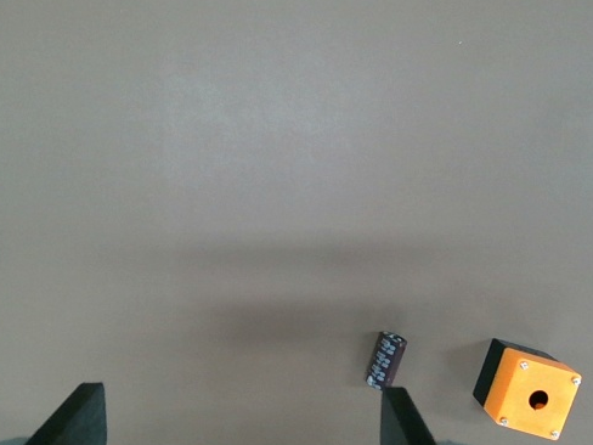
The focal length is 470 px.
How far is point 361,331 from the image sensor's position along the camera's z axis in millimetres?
553

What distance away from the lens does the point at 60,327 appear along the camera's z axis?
53.9 centimetres

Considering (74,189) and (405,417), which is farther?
(74,189)

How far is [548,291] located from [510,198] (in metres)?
0.119

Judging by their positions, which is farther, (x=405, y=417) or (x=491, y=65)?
(x=491, y=65)

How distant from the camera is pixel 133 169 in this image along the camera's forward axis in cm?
52.3

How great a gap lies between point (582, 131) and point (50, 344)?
661mm

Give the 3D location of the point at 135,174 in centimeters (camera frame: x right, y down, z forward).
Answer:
(-18.2, -5.4, 52.4)

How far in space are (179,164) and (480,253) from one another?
0.359 meters

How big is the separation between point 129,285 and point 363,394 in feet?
1.002

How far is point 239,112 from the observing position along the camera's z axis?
0.521 metres

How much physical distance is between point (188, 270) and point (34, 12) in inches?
12.99

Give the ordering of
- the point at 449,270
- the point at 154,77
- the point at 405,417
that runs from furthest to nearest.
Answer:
the point at 449,270
the point at 154,77
the point at 405,417

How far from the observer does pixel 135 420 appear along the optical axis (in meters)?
0.555

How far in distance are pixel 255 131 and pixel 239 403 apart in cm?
31.9

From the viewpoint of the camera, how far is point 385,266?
1.790 ft

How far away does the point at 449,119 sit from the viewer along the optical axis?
531 mm

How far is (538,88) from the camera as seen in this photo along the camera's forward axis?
531mm

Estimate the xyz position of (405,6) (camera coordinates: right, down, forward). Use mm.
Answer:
(118, -235, 516)

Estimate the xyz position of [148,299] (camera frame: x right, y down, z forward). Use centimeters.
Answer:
(-17.2, 9.0, 54.0)

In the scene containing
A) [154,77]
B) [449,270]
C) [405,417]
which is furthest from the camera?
[449,270]

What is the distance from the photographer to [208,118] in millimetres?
521

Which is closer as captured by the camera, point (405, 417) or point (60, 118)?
point (405, 417)
